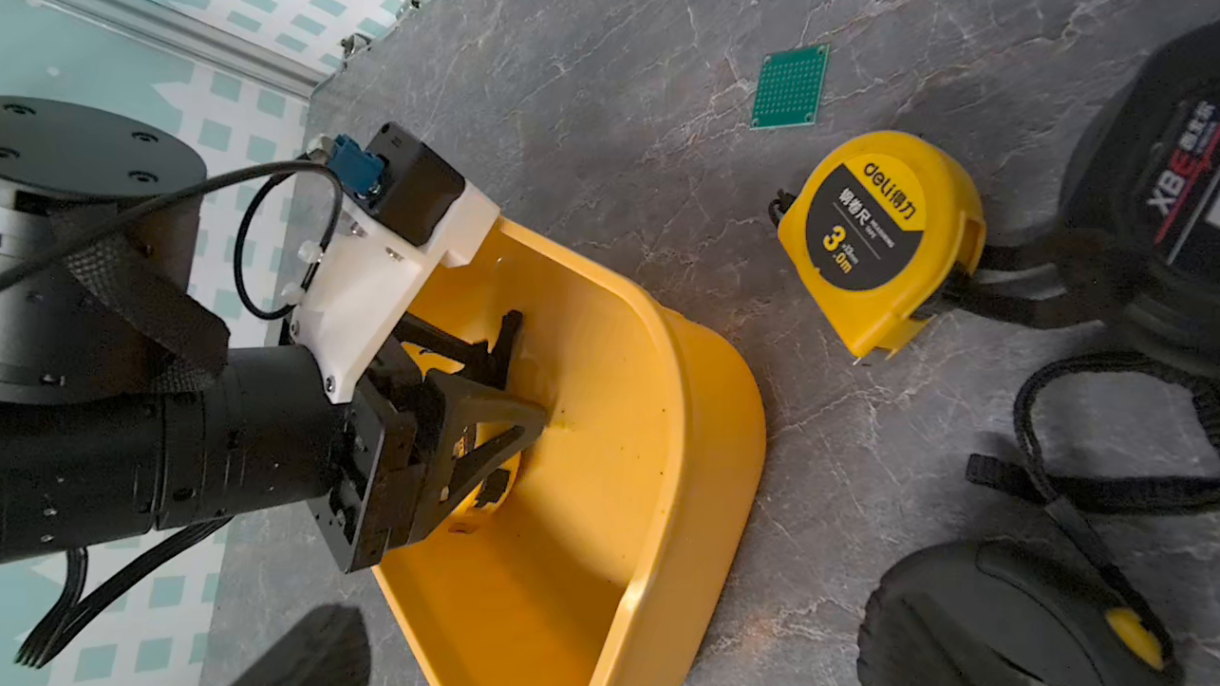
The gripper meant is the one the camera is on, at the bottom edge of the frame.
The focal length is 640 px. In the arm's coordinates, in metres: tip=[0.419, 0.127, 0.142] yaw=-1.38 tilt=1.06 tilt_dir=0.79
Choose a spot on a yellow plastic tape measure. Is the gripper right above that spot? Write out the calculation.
Yellow plastic tape measure: at (882, 226)
Spot straight below the gripper: (908, 606)
Offset right in the picture: about 0.008 m, after correcting for the viewing angle (in raw pixels, the point is left of the landing spot)
Offset up in the picture: about 0.097 m
Picture right, in the arm's axes = (cos(yaw), sin(yaw)) = (cos(-1.38), sin(-1.38)) = (0.190, -0.982)
Picture up, in the arm's axes = (-sin(yaw), cos(yaw)) = (0.982, 0.190)
Move = offset right * picture right + offset up * picture up = 0.008 * (0.190, -0.982) + 0.097 * (0.982, 0.190) = (0.097, 0.011) m
New position = tip + move = (0.419, 0.127) + (0.097, 0.011) = (0.516, 0.138) m
Distance to move = sqrt(0.097^2 + 0.011^2) = 0.098 m
Lined up (within 0.02 m)? 0.098 >= 0.02, so no
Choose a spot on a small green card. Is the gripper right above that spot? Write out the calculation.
Small green card: at (787, 100)
Spot straight below the gripper: (908, 606)
Offset right in the picture: about -0.032 m
Offset up in the picture: about 0.169 m
Picture right, in the arm's axes = (cos(yaw), sin(yaw)) = (cos(-1.38), sin(-1.38)) = (0.190, -0.982)
Picture up, in the arm's axes = (-sin(yaw), cos(yaw)) = (0.982, 0.190)
Move = offset right * picture right + offset up * picture up = -0.032 * (0.190, -0.982) + 0.169 * (0.982, 0.190) = (0.160, 0.064) m
New position = tip + move = (0.419, 0.127) + (0.160, 0.064) = (0.579, 0.191) m
Distance to move = sqrt(0.160^2 + 0.064^2) = 0.172 m
Lined up (within 0.02 m)? 0.172 >= 0.02, so no
